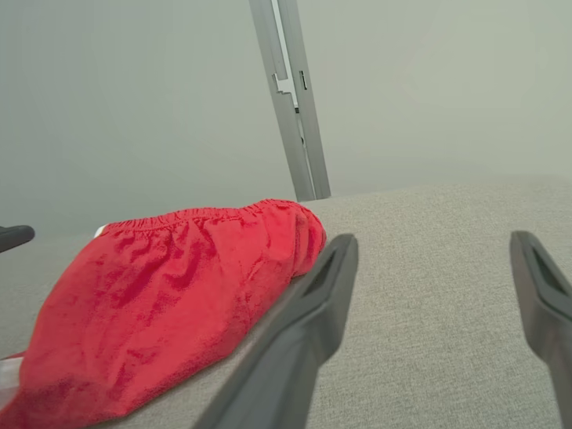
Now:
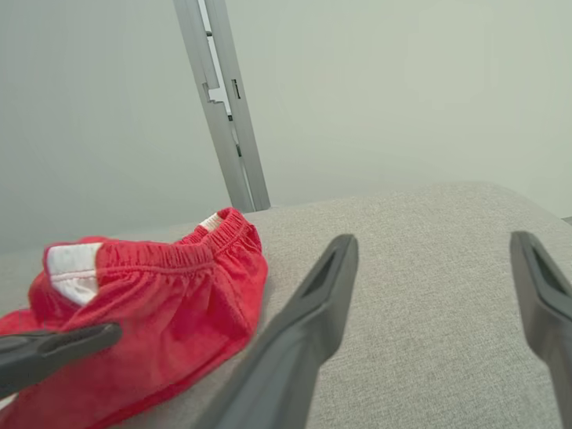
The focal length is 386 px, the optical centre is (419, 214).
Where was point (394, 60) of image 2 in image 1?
[456, 51]
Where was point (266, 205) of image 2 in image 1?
[327, 194]
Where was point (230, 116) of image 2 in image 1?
[297, 108]
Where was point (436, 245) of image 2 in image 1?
[505, 239]
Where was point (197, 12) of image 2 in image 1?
[269, 8]
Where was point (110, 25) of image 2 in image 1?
[188, 20]
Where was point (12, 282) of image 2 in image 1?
hidden
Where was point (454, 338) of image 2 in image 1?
hidden
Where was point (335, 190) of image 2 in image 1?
[393, 182]
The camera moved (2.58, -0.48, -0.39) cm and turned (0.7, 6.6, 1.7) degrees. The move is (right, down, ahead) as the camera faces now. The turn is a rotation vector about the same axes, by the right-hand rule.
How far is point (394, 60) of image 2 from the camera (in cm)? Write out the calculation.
Same point in image 1: (456, 51)
Lens distortion: small
Corrected for the turn = (456, 51) rotated by (-0.7, -6.6, -1.7) degrees = (407, 57)
Shift in x = 407 − 394 = 13 px
Pixels from centre = 407 − 419 = -12 px
Depth = (focal length × move right − pixels from centre × move ahead) / shift = (386 × 2.58 − (-12) × (-0.39)) / 13 = (995.88 − 4.68) / 13 = 991.2 / 13 = 76.2 cm
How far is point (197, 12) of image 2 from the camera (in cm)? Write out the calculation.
Same point in image 1: (269, 8)
Lens distortion: too large to triangulate
Estimated depth ≈ 64.3 cm
